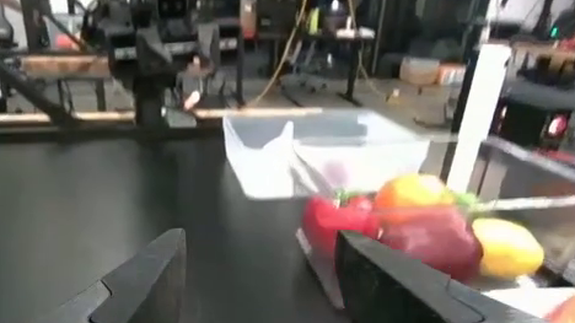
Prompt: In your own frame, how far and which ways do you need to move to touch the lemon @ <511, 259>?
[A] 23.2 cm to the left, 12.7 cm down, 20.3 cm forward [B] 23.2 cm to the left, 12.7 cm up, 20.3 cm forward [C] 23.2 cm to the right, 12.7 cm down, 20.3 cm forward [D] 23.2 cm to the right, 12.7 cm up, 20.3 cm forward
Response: [C]

